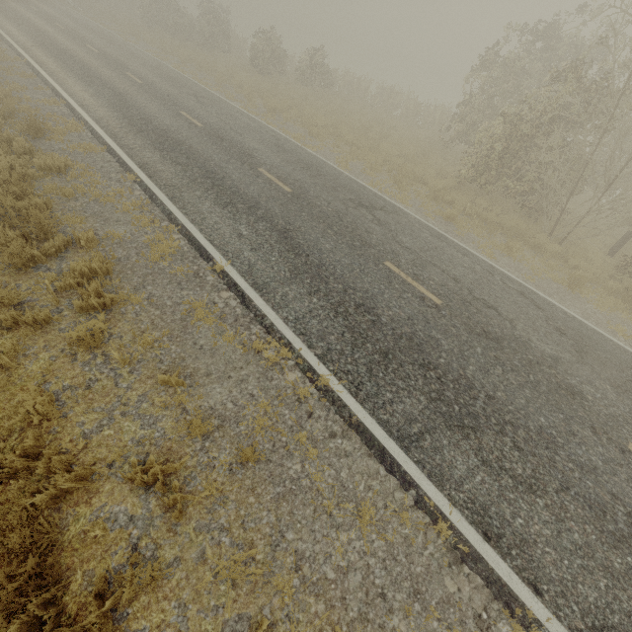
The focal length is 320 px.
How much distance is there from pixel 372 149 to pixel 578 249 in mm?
9575

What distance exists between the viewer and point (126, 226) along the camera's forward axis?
24.5ft

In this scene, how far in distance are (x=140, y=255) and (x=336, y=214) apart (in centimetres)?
546

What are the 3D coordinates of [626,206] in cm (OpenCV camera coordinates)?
(1322, -465, 1345)

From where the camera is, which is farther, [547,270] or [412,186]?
[412,186]

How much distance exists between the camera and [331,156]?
14.3 m

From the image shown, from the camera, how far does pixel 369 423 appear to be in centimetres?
495

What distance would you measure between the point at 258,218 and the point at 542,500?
816 cm

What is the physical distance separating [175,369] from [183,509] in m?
2.05

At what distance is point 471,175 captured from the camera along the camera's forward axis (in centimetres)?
1352

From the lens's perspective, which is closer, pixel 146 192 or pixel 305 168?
pixel 146 192

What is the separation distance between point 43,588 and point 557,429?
7.36 metres

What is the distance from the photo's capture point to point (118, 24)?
27406 mm

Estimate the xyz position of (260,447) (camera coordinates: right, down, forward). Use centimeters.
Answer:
(-79, 187, 449)

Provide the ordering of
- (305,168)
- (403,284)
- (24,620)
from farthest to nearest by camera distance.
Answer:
(305,168) > (403,284) > (24,620)

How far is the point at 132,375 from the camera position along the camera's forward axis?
4.86 metres

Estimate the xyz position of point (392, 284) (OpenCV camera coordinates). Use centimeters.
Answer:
(183, -74, 755)

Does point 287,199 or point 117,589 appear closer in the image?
point 117,589

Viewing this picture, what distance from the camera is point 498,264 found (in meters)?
10.1

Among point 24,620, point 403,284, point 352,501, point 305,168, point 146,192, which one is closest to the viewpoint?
point 24,620

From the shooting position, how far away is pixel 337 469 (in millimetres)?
4500

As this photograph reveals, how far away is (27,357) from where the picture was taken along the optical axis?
4.79 m

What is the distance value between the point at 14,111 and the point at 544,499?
16.9 meters
